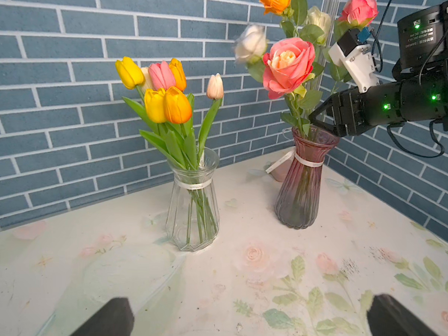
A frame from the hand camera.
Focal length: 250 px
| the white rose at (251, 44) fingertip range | 0.351 m |
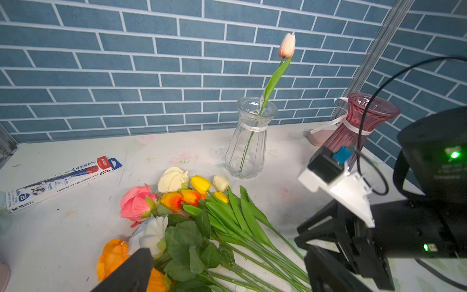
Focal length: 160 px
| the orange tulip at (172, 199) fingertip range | 0.238 m |
